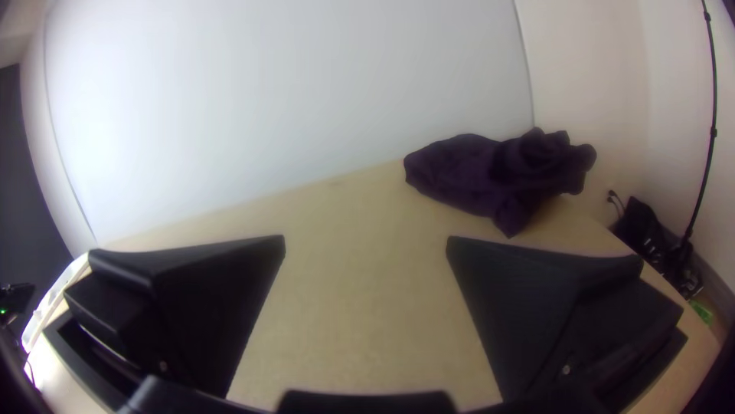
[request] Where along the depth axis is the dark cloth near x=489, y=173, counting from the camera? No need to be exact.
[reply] About 24cm
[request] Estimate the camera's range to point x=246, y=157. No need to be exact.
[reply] About 64cm
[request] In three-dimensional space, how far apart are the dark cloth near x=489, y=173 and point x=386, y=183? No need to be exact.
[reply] About 25cm
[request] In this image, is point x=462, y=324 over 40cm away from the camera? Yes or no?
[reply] No
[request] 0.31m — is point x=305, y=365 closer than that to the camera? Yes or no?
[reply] Yes
